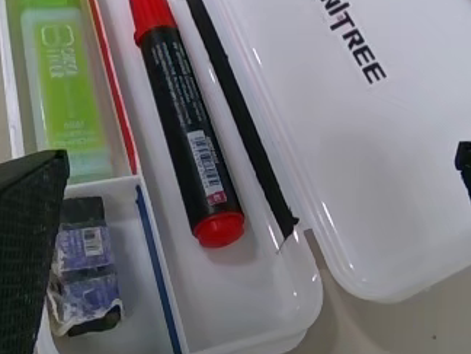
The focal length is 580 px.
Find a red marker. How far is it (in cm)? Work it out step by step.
Location: (185, 118)
Endpoints: (161, 123), (205, 108)
Size in pixels = √((205 - 161)² + (123 - 108)²) = 46 px
True size ≈ 1.8 cm
Distance from the camera = focal length × true size / size in pixels = 580 × 1.8 / 46 = 22.7 cm
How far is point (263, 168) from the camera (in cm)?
22.2
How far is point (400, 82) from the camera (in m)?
0.213
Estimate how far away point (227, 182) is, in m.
0.207
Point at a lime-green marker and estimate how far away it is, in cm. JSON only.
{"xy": [60, 67], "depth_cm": 22.7}
